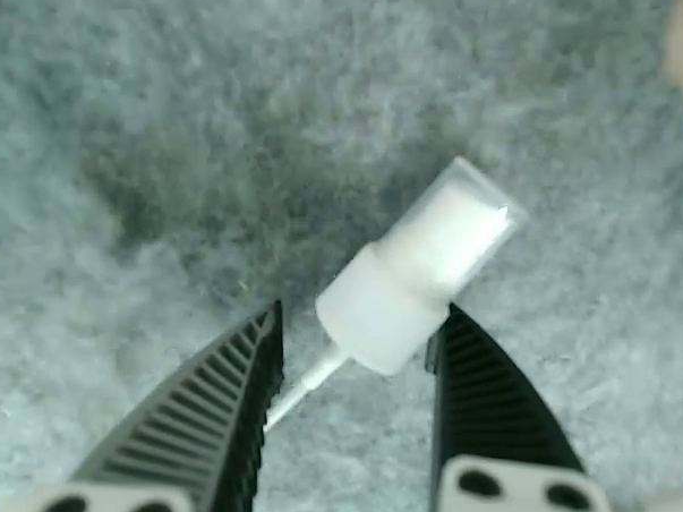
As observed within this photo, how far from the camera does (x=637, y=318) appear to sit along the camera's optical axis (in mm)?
137

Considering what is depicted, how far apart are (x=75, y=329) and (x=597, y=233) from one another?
0.416 feet

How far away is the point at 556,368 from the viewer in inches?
5.62

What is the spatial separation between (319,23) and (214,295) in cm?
6.4

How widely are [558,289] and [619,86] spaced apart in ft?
0.162

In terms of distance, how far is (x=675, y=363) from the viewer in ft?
0.476

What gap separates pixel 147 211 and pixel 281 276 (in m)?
0.033

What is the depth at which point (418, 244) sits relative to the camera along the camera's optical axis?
10.4cm

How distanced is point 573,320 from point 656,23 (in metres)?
0.071

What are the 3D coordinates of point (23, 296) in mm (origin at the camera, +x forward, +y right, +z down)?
(116, -73, 9)

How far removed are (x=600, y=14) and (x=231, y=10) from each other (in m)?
0.069

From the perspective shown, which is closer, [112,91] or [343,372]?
[112,91]

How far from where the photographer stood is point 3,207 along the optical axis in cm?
10.5

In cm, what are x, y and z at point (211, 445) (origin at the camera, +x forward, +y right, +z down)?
(8.6, -2.2, 3.2)

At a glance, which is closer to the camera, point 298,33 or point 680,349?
point 298,33

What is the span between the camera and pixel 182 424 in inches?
3.54

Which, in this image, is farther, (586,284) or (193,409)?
(586,284)

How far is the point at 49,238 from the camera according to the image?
110mm

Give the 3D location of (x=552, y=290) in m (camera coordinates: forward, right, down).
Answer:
(0.130, 0.053, 0.009)

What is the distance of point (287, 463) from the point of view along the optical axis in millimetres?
151

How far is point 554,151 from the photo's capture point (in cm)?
11.2
